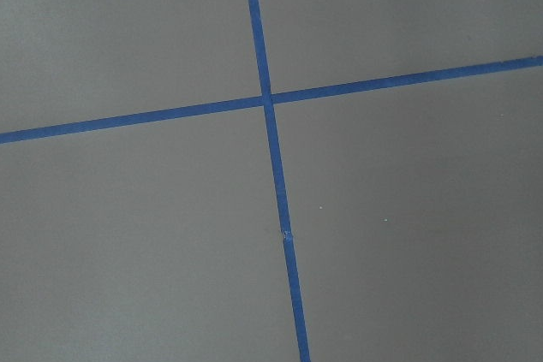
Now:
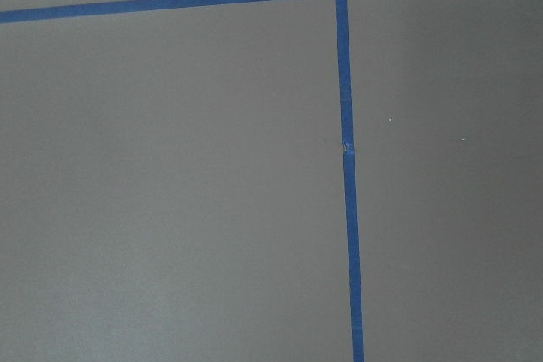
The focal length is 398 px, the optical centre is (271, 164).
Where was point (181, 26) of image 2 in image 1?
[132, 140]
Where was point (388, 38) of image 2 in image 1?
[312, 138]
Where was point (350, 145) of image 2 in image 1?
[288, 232]
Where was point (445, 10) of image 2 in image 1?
[358, 112]
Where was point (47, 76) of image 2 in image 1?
[14, 191]
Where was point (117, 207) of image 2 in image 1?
[83, 305]
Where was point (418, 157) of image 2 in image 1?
[348, 238]
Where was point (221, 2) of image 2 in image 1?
[166, 118]
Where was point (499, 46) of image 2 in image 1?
[407, 138]
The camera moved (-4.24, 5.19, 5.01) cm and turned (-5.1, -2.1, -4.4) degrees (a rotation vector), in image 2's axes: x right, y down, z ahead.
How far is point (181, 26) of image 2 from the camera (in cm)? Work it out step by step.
In image 1: (132, 140)
Lens distortion: small
Without the rotation = (132, 140) rotated by (5.1, 2.1, 4.4) degrees = (150, 95)
Shift in y = 95 - 26 = 69 px
Pixels from centre = 95 - 164 = -69 px
Depth = (focal length * move down - pixels from centre * move ahead) / shift = (398 * 5.19 - (-69) * 5.01) / 69 = (2065.62 - (-345.69)) / 69 = 2411.31 / 69 = 34.9 cm
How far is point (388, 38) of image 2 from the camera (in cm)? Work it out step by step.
In image 1: (312, 138)
Lens distortion: small
Without the rotation = (312, 138) rotated by (5.1, 2.1, 4.4) degrees = (331, 106)
Shift in y = 106 - 38 = 68 px
Pixels from centre = 106 - 164 = -58 px
Depth = (focal length * move down - pixels from centre * move ahead) / shift = (398 * 5.19 - (-58) * 5.01) / 68 = (2065.62 - (-290.58)) / 68 = 2356.2 / 68 = 34.6 cm
